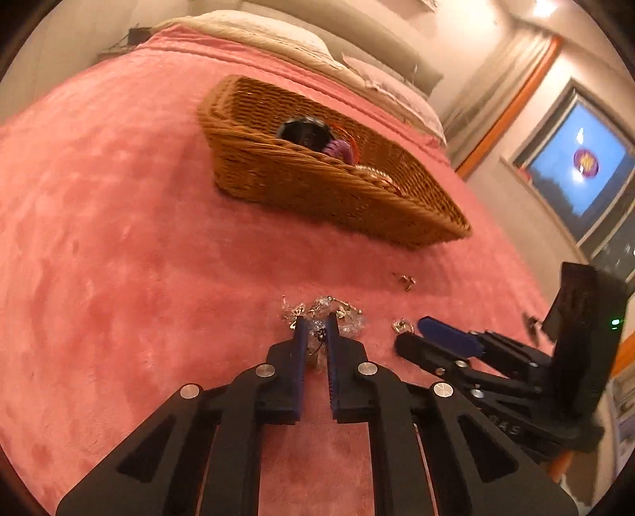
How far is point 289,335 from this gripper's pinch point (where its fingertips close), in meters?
0.02

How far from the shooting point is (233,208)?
0.16 m

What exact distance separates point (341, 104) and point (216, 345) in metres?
0.88

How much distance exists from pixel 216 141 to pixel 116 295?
0.10 m

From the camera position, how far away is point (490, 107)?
1391 mm

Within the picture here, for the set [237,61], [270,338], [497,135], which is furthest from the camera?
[497,135]

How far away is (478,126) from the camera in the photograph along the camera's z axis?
154.2 centimetres

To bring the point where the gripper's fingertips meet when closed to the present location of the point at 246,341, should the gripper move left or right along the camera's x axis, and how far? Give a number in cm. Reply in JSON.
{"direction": "left", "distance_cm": 3.4}

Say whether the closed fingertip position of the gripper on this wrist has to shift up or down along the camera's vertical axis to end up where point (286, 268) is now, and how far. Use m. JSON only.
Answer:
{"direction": "up", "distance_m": 0.032}

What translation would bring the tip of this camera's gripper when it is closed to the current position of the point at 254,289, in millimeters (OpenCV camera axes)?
(-34, -20, 1)

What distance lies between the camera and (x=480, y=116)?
150.6 centimetres

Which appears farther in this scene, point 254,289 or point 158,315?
point 254,289

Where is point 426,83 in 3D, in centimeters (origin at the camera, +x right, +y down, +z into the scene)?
(87.9, -144.8, 142.6)

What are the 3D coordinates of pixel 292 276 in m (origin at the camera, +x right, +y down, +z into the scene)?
(-0.015, 0.008, 0.150)

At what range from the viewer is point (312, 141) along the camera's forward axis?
0.19 meters

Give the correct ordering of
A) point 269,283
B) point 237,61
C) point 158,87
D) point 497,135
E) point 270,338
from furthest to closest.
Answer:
point 497,135 → point 237,61 → point 158,87 → point 269,283 → point 270,338

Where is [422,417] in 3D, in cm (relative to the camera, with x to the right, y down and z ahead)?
(3.5, 5.1, 6.4)

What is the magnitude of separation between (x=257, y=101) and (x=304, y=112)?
5.9 cm

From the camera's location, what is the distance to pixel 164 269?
10.9 centimetres

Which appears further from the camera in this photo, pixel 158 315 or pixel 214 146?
pixel 214 146

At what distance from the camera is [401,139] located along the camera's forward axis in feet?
2.94

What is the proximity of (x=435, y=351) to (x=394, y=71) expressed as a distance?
1959mm

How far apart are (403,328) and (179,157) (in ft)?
0.73

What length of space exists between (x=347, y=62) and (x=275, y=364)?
5.126ft

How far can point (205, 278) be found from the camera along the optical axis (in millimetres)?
120

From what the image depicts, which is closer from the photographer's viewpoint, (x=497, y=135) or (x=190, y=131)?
(x=190, y=131)

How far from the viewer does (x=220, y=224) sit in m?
0.15
